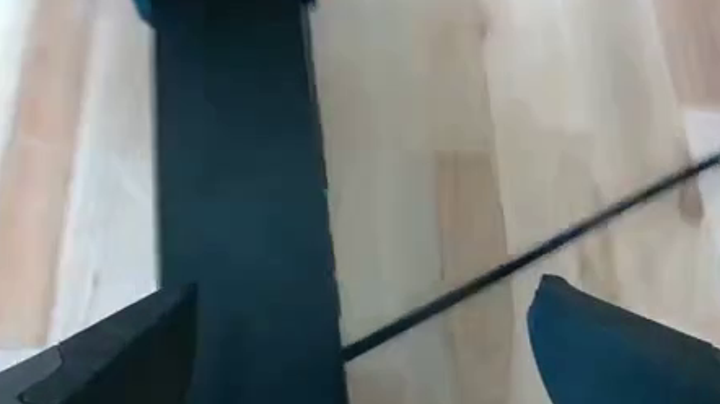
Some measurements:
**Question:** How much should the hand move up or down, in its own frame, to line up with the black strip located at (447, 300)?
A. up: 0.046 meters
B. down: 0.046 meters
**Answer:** B.

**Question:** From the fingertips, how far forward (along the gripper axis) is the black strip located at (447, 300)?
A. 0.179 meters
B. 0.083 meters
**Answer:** B.

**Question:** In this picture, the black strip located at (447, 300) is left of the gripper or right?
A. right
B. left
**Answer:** A.

